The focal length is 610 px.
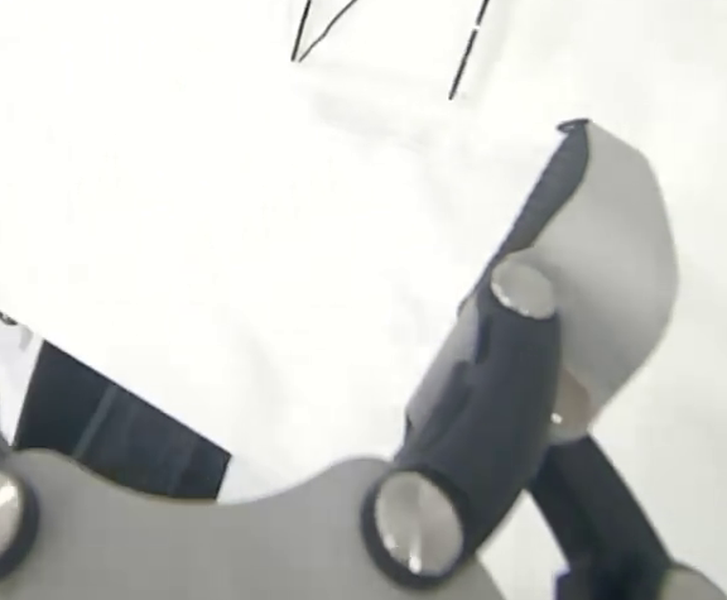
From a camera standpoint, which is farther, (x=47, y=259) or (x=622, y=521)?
(x=47, y=259)

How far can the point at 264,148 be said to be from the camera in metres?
0.292

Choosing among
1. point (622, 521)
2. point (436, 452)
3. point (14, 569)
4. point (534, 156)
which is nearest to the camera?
point (14, 569)

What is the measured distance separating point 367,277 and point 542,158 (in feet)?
0.316

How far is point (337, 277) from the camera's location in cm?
30.4

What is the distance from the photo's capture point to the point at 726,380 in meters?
0.285

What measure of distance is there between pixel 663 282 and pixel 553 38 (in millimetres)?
197

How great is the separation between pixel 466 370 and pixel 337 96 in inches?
8.72

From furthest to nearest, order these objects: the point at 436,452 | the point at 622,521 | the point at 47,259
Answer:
the point at 47,259, the point at 622,521, the point at 436,452

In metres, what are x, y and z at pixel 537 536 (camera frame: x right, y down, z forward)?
(0.071, 0.097, 0.320)

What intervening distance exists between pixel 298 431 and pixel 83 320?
143mm

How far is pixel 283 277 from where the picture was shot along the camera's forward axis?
1.015 ft

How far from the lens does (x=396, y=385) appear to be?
1.030 feet

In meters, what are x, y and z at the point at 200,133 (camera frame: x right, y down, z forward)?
(-0.086, -0.090, 0.295)

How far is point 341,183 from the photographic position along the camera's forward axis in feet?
0.952

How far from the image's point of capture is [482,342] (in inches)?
3.37

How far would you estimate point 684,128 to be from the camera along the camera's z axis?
0.846ft

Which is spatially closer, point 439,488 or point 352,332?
point 439,488

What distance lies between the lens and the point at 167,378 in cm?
34.0

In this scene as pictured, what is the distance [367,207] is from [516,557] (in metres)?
0.169

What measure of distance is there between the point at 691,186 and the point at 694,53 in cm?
5.3

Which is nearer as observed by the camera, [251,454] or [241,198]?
[241,198]

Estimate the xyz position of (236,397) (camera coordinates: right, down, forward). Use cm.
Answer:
(-7.0, 5.1, 33.4)
